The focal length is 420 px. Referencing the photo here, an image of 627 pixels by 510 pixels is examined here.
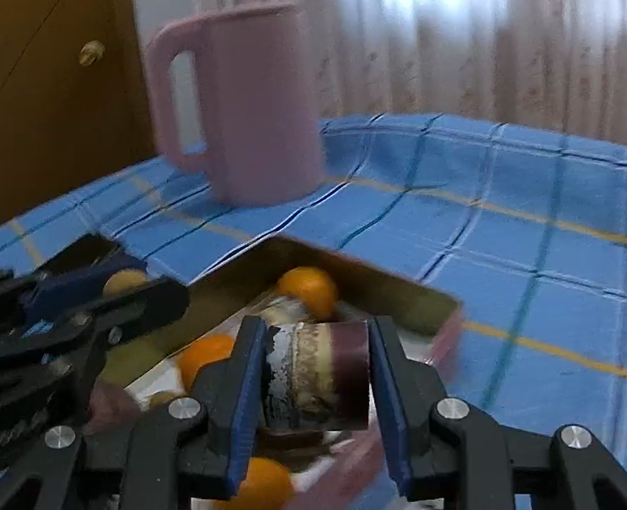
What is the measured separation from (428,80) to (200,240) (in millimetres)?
1036

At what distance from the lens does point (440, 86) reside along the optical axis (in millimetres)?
1164

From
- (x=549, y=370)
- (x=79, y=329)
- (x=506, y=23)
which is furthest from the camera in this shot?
(x=506, y=23)

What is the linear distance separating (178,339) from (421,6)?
46.21 inches

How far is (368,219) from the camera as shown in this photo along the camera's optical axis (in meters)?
0.388

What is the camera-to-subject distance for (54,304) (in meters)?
0.147

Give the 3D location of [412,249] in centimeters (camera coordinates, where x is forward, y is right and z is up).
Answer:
(33.7, 8.1, 0.4)

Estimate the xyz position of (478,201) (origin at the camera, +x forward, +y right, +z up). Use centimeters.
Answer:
(38.0, 15.9, 5.0)

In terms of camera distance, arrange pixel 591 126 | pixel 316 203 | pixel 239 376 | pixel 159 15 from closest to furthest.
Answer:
pixel 239 376 → pixel 316 203 → pixel 159 15 → pixel 591 126

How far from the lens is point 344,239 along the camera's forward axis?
360 millimetres

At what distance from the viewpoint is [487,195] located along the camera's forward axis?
1.250ft

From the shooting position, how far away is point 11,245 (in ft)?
1.222

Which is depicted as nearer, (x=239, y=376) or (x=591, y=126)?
(x=239, y=376)

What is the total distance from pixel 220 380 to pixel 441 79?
126.8 centimetres

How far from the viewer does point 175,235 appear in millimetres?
402

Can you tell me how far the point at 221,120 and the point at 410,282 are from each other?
0.278m

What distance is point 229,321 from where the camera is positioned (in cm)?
28.6

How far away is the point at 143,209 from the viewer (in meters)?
0.449

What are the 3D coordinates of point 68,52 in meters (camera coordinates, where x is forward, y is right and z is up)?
(0.832, -0.624, 0.497)

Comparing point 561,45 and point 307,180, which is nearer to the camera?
point 307,180

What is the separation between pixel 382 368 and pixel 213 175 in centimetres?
39.2

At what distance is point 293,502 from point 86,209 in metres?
0.423

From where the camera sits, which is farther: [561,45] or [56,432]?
[561,45]
